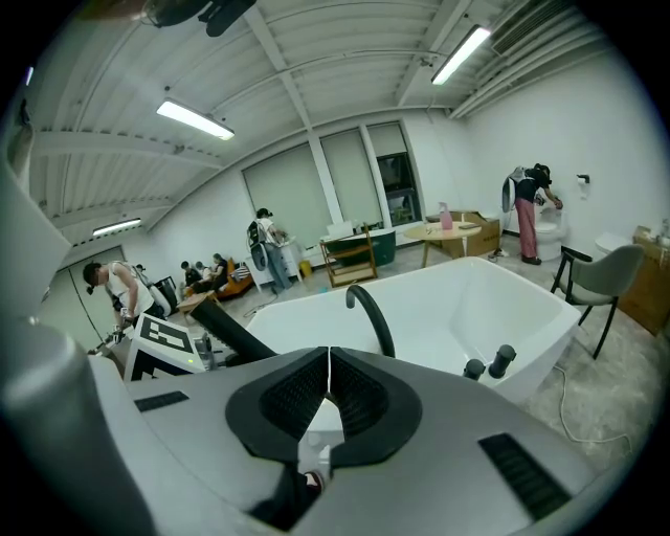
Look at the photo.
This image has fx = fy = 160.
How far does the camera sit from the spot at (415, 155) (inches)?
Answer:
Approximately 94.5 inches.
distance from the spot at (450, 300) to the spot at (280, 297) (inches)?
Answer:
Approximately 89.5 inches.
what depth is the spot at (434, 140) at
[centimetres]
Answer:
Approximately 224.3 centimetres.
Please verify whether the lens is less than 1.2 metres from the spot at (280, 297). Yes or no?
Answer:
No.
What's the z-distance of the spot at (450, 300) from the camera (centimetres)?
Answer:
Approximately 85.2 centimetres.
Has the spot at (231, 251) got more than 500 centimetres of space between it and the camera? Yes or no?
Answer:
No.
